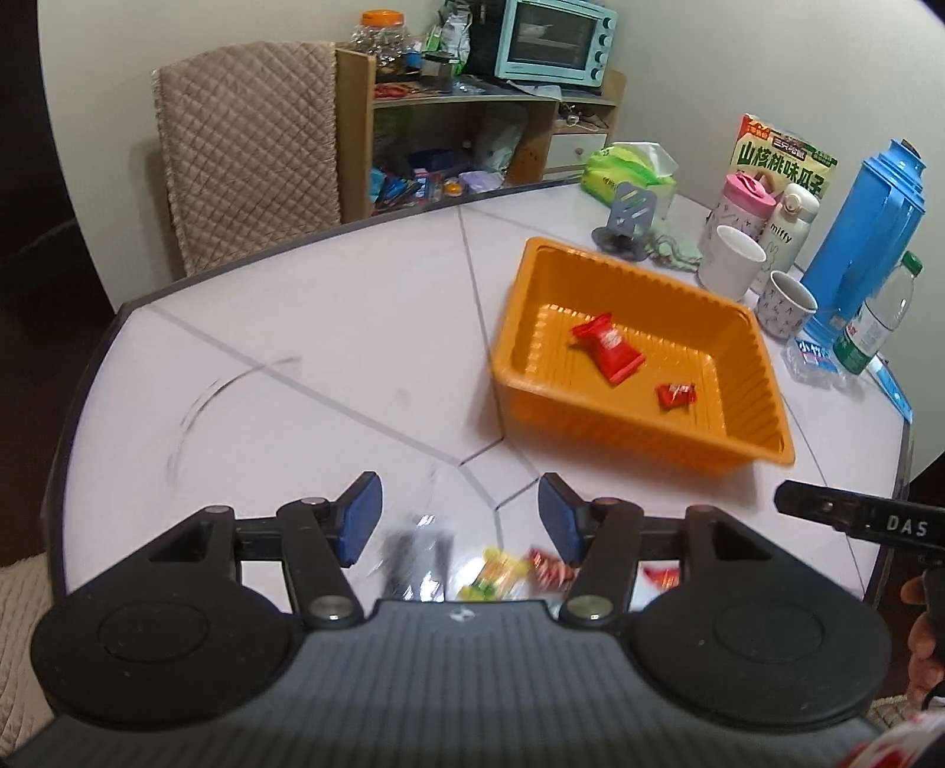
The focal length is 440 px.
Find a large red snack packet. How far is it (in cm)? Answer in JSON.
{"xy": [609, 347], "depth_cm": 40.3}
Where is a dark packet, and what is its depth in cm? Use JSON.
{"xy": [417, 558], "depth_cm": 25.9}
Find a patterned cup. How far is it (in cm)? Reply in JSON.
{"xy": [786, 304], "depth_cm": 46.2}
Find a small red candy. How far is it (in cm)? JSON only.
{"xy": [677, 394], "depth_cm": 38.5}
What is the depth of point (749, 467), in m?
0.36
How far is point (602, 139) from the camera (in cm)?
129.2
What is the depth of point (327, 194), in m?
1.04
